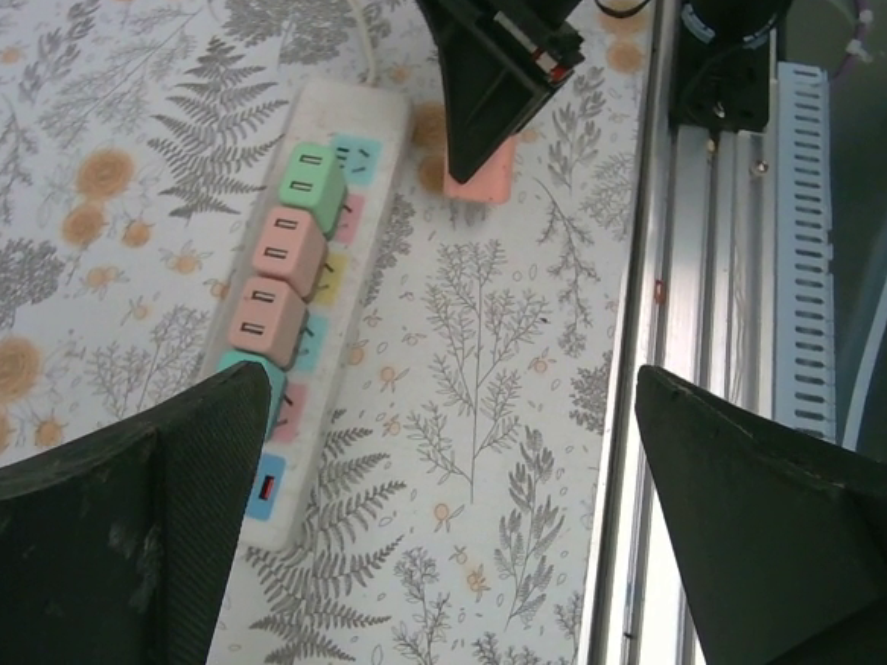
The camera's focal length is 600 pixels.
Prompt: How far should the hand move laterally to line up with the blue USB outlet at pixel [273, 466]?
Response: Left 9.7 cm.

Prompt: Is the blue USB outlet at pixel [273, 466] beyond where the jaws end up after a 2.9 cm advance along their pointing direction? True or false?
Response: True.

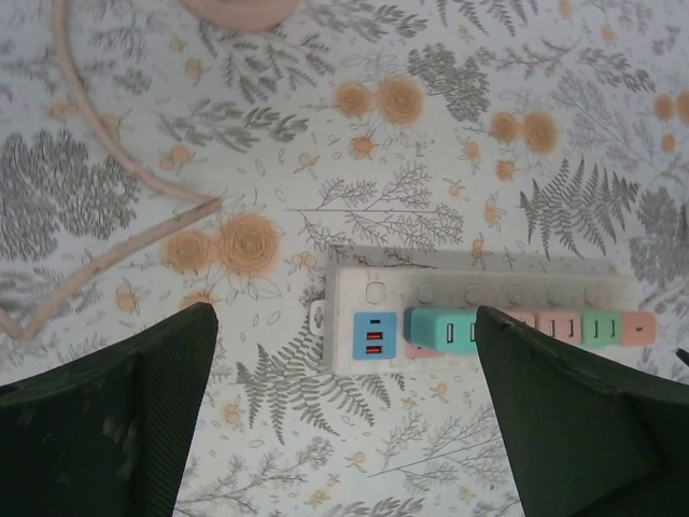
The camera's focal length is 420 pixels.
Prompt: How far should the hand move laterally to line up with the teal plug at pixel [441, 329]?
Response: Right 6.3 cm.

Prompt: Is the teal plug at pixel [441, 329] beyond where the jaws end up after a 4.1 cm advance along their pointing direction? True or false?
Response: True.

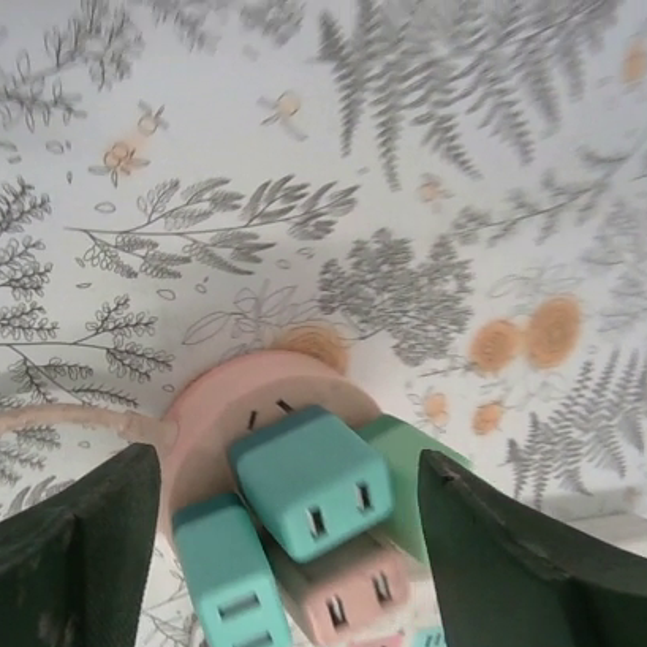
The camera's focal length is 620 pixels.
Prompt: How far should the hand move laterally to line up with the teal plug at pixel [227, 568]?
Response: Left 1.8 cm.

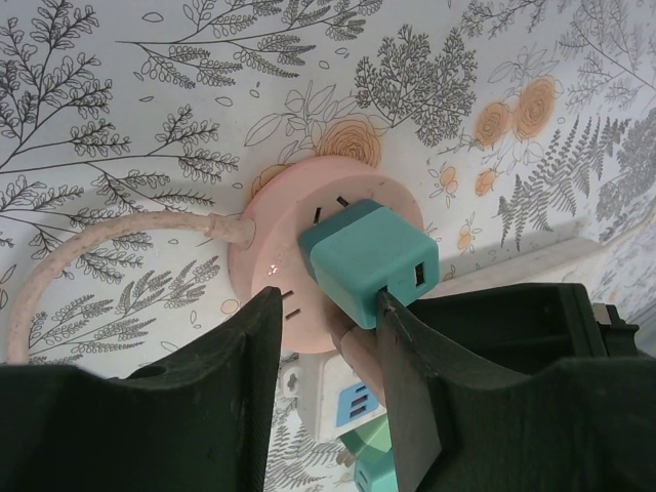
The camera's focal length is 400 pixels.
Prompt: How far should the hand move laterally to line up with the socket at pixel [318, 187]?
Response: Left 0.4 cm.

